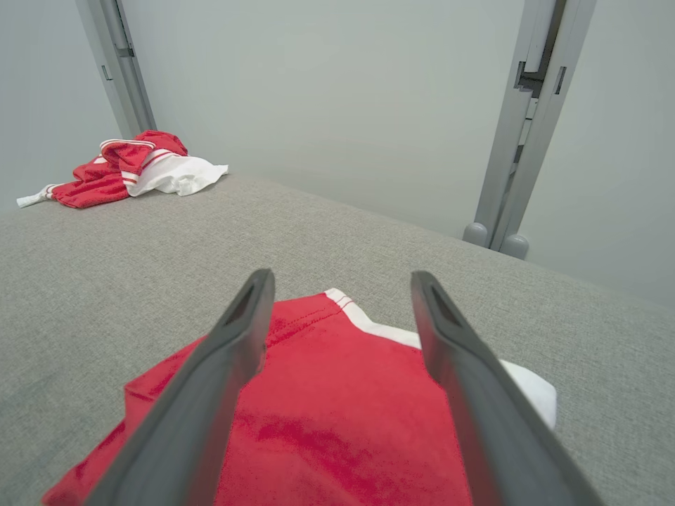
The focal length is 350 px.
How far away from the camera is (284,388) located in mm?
200

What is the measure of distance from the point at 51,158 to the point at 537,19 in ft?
3.389

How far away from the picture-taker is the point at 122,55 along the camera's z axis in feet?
2.971

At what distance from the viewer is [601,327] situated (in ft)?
0.857

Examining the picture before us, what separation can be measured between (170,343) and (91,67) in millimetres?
939

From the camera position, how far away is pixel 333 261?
1.048ft

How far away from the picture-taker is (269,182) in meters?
0.526

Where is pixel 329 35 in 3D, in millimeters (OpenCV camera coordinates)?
(-14, -388, 611)

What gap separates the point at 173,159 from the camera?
1.571 ft

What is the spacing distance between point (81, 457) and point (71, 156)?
928 mm

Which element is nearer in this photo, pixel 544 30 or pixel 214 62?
pixel 544 30

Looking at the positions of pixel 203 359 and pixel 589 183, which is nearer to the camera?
pixel 203 359

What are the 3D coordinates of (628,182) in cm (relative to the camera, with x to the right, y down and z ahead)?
(40.5, -9.8, 47.9)

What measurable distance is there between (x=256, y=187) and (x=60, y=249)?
9.40 inches

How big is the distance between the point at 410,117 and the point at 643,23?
0.316 meters

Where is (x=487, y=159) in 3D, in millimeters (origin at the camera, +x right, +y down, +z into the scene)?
(245, -153, 569)

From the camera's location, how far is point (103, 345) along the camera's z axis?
243mm

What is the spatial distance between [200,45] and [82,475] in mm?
878

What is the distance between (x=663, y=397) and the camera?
209mm

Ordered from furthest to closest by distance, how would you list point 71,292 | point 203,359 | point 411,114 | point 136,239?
point 411,114 → point 136,239 → point 71,292 → point 203,359

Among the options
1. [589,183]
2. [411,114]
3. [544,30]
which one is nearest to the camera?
[544,30]

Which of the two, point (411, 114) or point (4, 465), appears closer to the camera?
point (4, 465)

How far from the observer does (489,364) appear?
72mm
